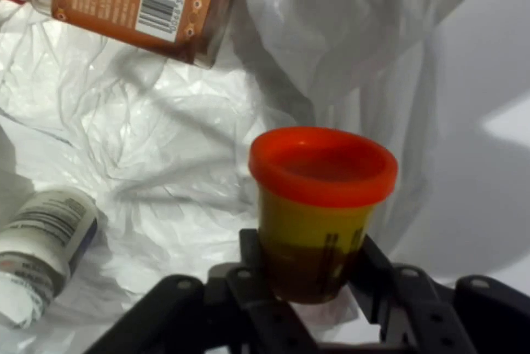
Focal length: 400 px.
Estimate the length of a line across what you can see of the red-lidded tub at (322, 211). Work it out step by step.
Real span ≈ 6.4 cm
Opposite edges: (323, 128), (323, 302)
Apparent span = 302 − 128 = 174 px
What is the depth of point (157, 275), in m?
0.29
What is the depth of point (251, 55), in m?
0.22
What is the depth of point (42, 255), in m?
0.21
